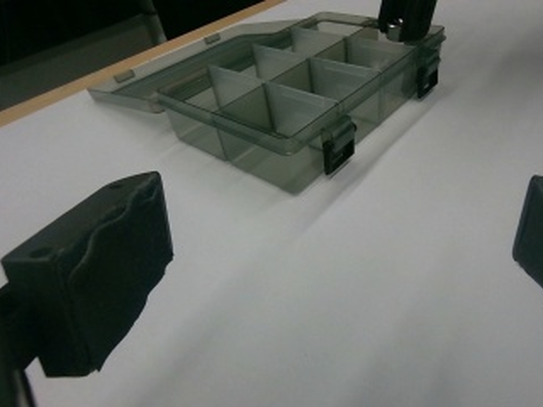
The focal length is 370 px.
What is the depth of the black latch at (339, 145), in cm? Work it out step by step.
Real size: about 3.0 cm
Opposite edges: (339, 119), (339, 167)
Apparent size = 167 - 119 = 48 px
Distance from the camera = focal length * real size / apparent size = 370 * 3.0 / 48 = 23.1 cm
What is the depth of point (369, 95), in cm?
24.3
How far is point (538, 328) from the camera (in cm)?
14.6
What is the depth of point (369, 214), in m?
0.205
